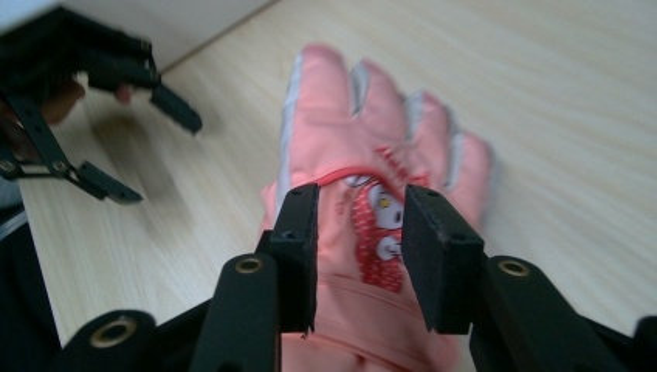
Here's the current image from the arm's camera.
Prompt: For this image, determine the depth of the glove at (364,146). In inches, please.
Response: Approximately 6.7 inches

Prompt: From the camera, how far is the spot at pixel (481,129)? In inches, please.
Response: Approximately 8.9 inches

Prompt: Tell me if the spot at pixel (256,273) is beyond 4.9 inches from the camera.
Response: No

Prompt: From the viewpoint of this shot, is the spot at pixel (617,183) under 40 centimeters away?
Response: Yes

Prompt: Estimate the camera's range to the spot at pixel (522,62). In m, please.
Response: Approximately 0.243 meters

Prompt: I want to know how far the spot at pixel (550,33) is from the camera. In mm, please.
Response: Approximately 249 millimeters

